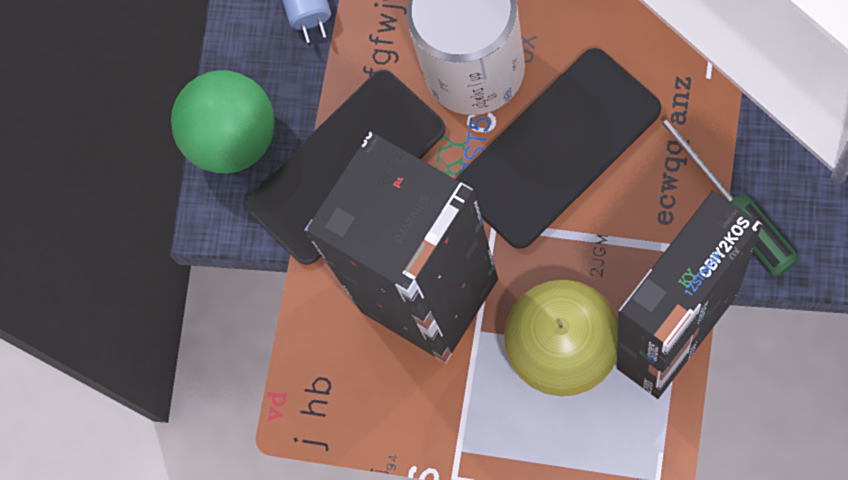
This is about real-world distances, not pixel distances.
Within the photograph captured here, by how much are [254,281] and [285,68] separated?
2.961ft

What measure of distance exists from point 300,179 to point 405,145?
0.262 ft

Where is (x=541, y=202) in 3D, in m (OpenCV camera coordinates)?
(0.083, -0.026, 1.090)

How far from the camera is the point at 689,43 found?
1.115m

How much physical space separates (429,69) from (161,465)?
1.056 metres

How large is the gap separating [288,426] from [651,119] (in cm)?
33.6

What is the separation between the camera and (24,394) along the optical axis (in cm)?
202.0

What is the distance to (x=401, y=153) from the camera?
893 mm

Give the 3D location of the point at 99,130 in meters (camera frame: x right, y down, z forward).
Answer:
(-0.349, -0.118, 1.663)

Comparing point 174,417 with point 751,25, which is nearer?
point 751,25

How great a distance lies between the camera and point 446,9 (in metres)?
1.027

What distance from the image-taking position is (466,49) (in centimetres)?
101.8

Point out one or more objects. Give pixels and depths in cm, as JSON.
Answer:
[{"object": "screwdriver", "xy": [770, 236], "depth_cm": 105.0}, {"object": "can", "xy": [468, 51], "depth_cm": 101.8}]

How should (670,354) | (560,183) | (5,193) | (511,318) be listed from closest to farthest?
(670,354)
(511,318)
(560,183)
(5,193)

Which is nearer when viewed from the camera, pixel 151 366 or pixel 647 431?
pixel 647 431

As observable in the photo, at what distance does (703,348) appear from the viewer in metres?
1.058

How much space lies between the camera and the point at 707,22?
1.114 meters

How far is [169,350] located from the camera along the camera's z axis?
1.971 m
